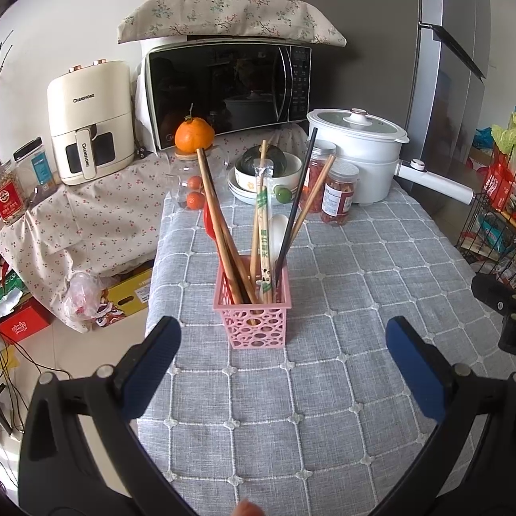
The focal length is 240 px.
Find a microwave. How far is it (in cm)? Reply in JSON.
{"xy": [238, 83], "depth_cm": 48.9}
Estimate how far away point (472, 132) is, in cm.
90.2
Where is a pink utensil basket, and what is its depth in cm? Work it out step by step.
Pixel: (254, 326)
Endpoints: (213, 308), (291, 305)
Span in the image = sqrt((291 - 213)^2 + (308 - 305)^2) = 78 px
Actual span ≈ 7.5 cm
Depth = focal length * actual span / span in the image = 240 * 7.5 / 78 = 23.1 cm
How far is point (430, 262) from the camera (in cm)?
41.0
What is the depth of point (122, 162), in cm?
48.3
